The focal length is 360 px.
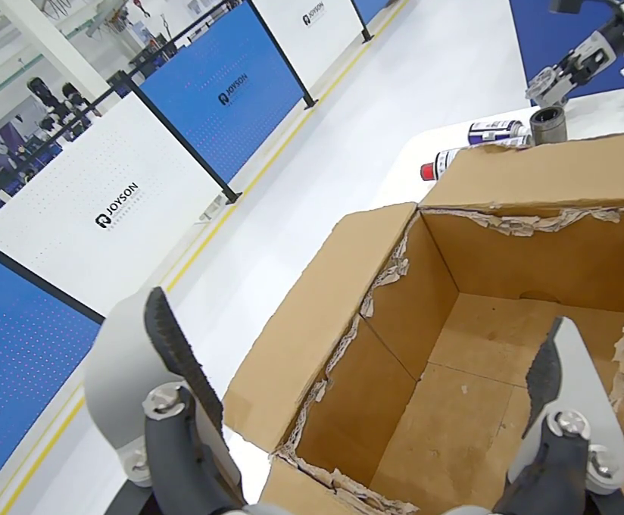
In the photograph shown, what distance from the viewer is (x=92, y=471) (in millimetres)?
1867

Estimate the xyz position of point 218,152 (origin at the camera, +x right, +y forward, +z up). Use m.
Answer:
(-0.778, 3.299, 0.876)

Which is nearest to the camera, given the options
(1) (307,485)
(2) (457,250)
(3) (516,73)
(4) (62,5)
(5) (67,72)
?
(1) (307,485)

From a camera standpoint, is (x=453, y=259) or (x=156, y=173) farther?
(x=156, y=173)

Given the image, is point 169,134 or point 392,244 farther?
point 169,134

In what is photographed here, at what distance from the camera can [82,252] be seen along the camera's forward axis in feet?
8.512

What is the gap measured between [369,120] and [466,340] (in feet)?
9.428

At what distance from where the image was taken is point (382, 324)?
1.220ft

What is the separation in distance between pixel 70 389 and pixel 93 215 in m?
1.207

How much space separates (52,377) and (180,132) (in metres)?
1.978

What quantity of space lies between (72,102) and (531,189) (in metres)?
5.609

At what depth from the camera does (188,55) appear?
3.147m

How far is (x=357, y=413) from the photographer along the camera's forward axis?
0.354 meters

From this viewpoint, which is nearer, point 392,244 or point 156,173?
point 392,244

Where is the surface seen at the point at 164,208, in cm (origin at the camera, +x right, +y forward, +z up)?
(-111.0, 296.8, 36.3)

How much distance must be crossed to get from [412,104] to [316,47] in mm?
1758

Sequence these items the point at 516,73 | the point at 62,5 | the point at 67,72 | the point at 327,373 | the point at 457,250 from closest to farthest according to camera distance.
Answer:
the point at 327,373 → the point at 457,250 → the point at 516,73 → the point at 67,72 → the point at 62,5

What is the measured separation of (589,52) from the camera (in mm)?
544

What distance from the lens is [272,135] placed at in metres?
4.046

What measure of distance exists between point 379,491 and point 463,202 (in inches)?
12.67

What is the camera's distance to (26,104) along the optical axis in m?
7.803

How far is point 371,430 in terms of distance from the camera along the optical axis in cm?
36.9

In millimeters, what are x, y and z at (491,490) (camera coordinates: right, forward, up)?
(169, 299, -220)
